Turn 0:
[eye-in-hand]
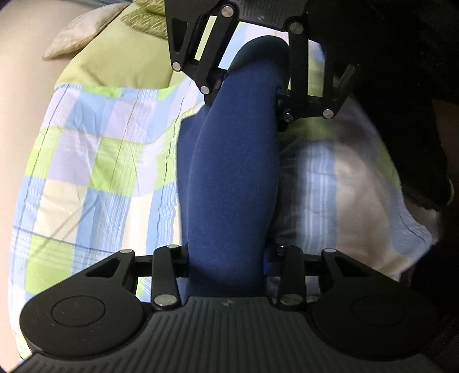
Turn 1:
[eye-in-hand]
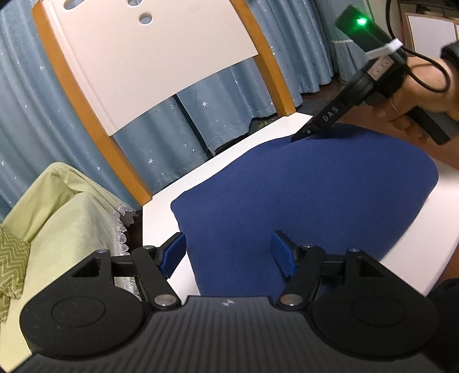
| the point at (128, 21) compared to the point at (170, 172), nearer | The point at (128, 21) |
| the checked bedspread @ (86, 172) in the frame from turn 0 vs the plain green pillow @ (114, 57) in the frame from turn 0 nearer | The checked bedspread |
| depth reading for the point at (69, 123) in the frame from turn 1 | 70.5 cm |
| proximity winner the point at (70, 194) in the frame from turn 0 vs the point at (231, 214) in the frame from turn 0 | The point at (231, 214) in the frame from turn 0 |
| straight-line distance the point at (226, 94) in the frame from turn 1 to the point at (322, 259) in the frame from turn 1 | 119.0 cm |
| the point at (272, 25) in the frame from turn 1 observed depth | 101.1 cm |
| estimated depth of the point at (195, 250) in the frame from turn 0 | 11.2 cm |
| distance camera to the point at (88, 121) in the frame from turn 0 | 52.1 cm |
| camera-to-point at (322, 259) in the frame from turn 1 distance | 8.6 cm |
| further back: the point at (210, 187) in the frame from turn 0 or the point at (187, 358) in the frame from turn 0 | The point at (210, 187) in the frame from turn 0 |
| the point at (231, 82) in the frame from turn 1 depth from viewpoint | 115.3 cm |
